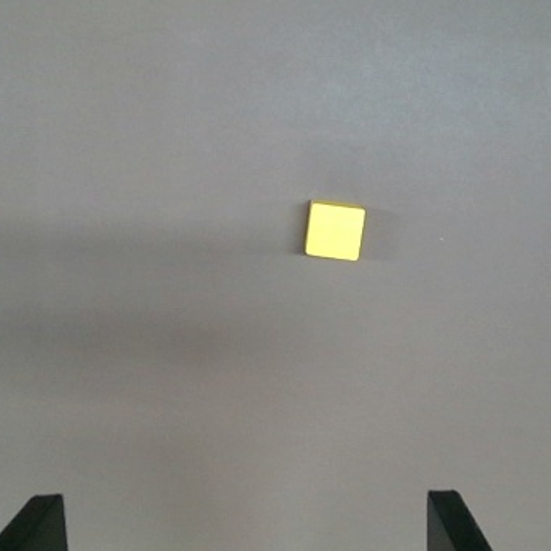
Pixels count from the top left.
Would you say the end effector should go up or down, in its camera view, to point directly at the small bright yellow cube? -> up
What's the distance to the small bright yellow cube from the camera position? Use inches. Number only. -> 23
